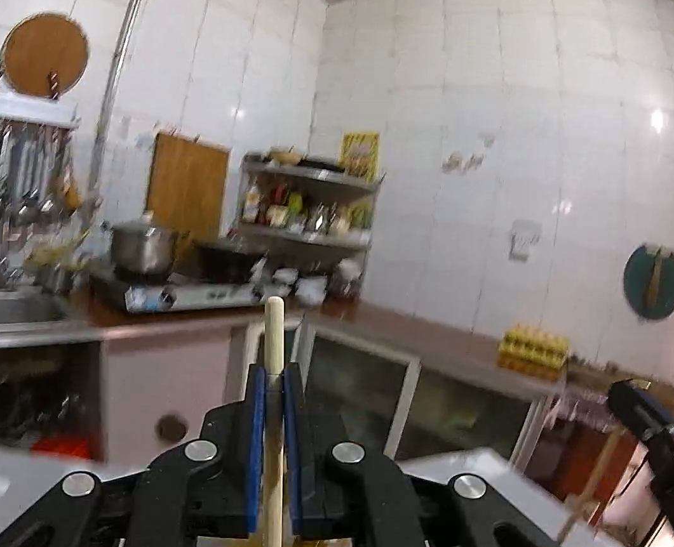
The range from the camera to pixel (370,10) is 7.0 ft.
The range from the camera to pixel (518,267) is 5.7 ft.
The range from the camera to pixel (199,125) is 5.6 ft.
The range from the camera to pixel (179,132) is 5.3 ft.
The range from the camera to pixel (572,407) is 3.8 ft.
